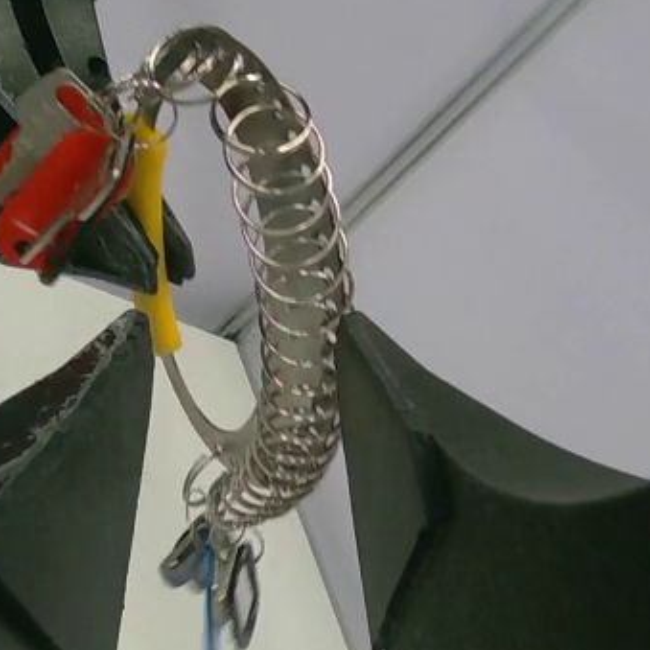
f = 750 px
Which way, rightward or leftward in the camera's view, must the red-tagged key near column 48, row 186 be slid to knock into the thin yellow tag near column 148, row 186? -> rightward
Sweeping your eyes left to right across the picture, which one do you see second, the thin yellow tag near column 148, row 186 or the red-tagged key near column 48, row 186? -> the thin yellow tag
